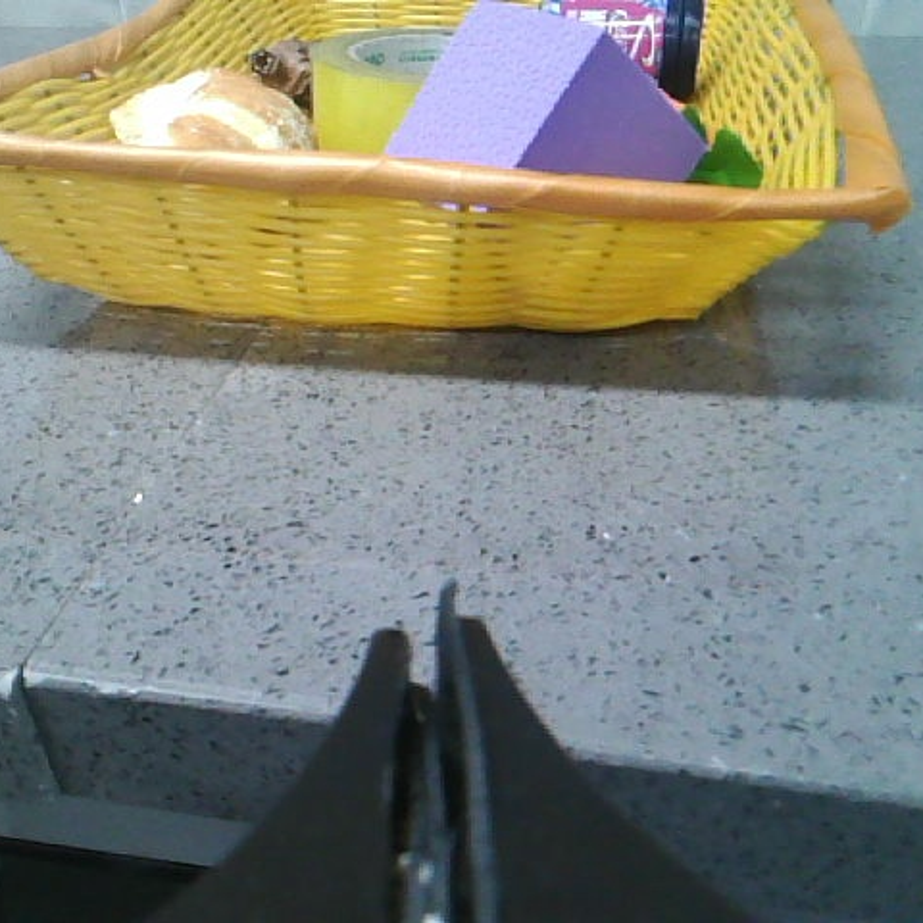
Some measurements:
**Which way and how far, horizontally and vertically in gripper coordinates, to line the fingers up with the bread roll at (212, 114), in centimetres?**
7.4 left / 6.1 up

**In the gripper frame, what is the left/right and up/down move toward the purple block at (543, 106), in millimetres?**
30 right / 65 up

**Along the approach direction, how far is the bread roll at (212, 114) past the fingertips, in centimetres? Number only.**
24.8

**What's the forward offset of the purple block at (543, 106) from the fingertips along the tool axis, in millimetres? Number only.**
171

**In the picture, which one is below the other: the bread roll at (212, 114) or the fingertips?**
the fingertips

